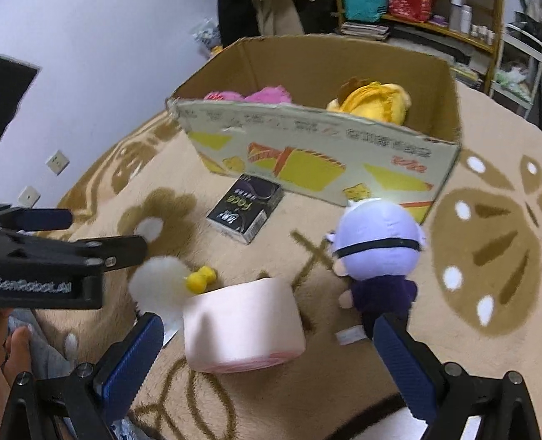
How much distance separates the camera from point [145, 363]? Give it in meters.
I'd say 0.081 m.

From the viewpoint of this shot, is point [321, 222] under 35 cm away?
Yes

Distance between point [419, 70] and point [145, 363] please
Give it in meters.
Estimated: 0.321 m.

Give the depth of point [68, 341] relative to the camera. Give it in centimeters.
20.7 cm or so.

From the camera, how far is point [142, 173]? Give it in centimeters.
Roughly 33.4 cm from the viewpoint.

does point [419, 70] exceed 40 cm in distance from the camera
No

